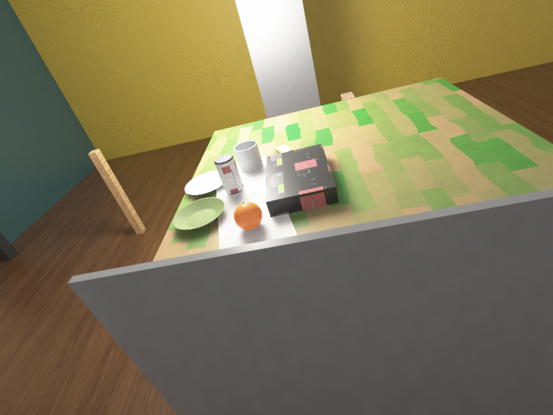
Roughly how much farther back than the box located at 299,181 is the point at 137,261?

The point at 137,261 is 1.131m farther back.

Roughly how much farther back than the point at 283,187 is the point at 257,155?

The point at 257,155 is 0.245m farther back.

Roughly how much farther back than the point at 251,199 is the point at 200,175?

The point at 200,175 is 0.216m farther back.

